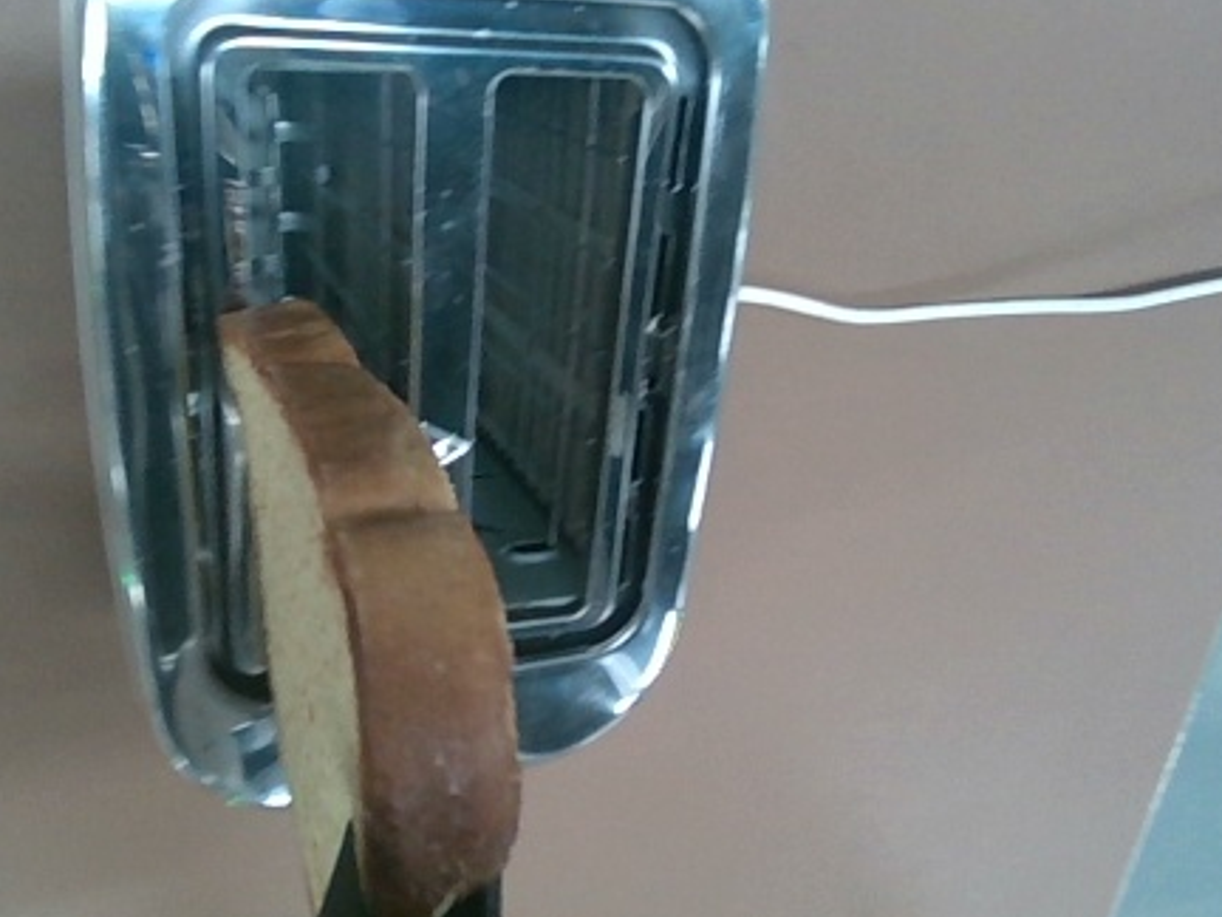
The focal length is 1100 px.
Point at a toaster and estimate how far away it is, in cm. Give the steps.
Position in the image: (414, 256)
Edges: (80, 312), (743, 271)
Apparent span = sqrt((743 - 80)^2 + (312 - 271)^2) = 664 px
Actual span ≈ 15.5 cm
Distance = focal length * actual span / apparent span = 1100 * 15.5 / 664 = 25.7 cm
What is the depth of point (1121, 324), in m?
0.57
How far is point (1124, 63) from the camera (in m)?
0.50
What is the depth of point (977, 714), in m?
0.67
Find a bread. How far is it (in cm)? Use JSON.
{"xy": [363, 655], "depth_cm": 12.6}
